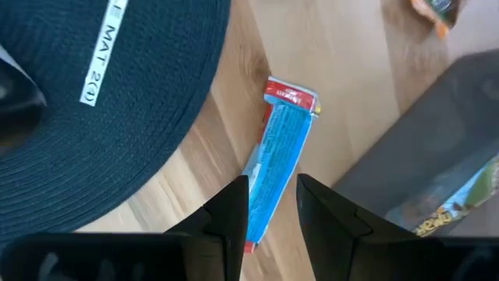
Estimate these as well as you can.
the blue-and-white granola bar at pixel [280, 157] camera depth: 7 in
